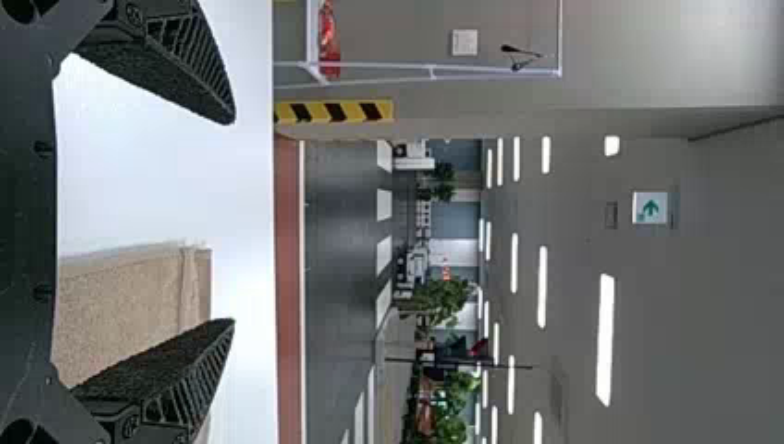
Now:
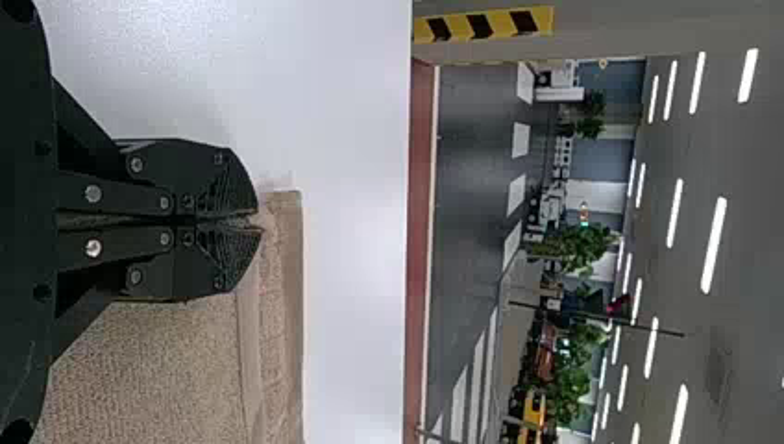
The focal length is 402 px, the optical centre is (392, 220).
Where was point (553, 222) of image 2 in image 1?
[420, 279]
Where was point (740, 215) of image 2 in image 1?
[559, 260]
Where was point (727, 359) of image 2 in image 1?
[563, 382]
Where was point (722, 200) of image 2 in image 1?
[543, 249]
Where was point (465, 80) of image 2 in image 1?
[329, 152]
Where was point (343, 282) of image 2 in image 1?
[230, 304]
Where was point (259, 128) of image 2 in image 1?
[184, 209]
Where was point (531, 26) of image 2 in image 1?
[376, 115]
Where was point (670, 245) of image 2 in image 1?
[514, 290]
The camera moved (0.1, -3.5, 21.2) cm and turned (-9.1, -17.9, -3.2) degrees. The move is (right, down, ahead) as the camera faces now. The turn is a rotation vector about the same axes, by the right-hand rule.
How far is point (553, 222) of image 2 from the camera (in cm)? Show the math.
Match in image 1: (420, 279)
Lens distortion: small
Corrected for the turn = (420, 279) rotated by (9.1, 17.9, 3.2) degrees = (551, 221)
Shift in x = 551 - 553 = -2 px, too small to triangulate
Depth ≈ 906.1 cm
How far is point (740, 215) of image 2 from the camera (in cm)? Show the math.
Match in image 1: (559, 260)
Lens distortion: small
Corrected for the turn = (559, 260) rotated by (9.1, 17.9, 3.2) degrees = (732, 212)
Shift in x = 732 - 740 = -8 px, too small to triangulate
Depth ≈ 452.0 cm
